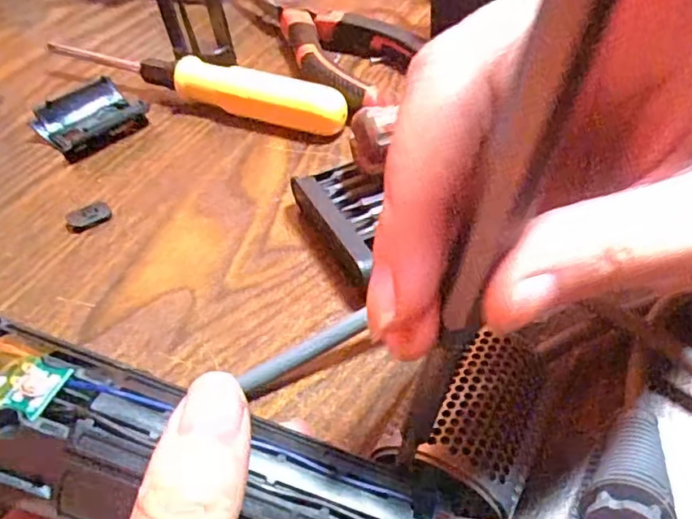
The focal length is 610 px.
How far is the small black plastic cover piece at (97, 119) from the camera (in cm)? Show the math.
Opposite edges: (50, 146), (141, 100)
True size across the line of sight ≈ 4.7 cm
Apparent size = √((141 − 50)² + (146 − 100)²) = 102 px
Depth = focal length × true size ÷ apparent size = 610 × 4.7 ÷ 102 = 28.1 cm
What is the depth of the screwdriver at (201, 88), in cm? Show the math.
Opposite edges: (48, 45), (347, 117)
True size across the line of sight ≈ 14.7 cm
Apparent size = √((347 − 48)² + (117 − 45)²) = 308 px
Depth = focal length × true size ÷ apparent size = 610 × 14.7 ÷ 308 = 29.1 cm
